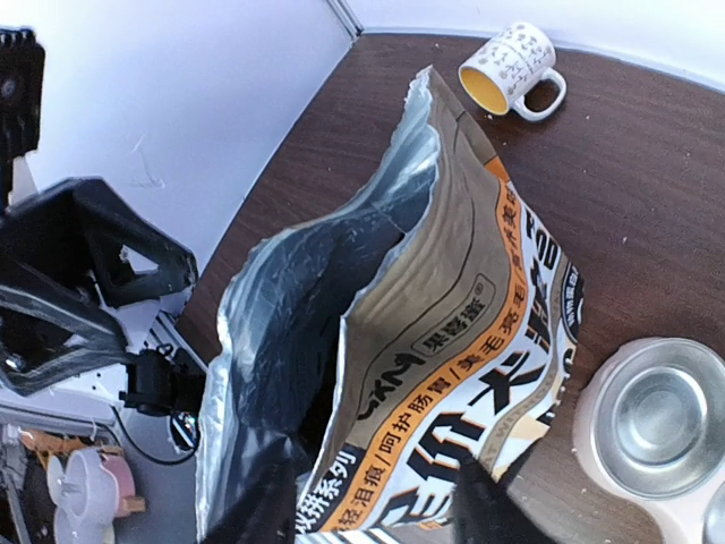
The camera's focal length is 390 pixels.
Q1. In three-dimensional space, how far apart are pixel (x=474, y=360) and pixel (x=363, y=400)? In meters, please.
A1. 0.053 m

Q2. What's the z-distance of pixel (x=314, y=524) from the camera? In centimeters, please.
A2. Its depth is about 15.3 cm.

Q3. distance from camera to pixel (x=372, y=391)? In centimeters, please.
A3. It's 14.5 cm away.

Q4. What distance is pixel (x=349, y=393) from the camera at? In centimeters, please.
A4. Its depth is about 13.0 cm.

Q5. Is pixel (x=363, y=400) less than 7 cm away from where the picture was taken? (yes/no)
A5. No.

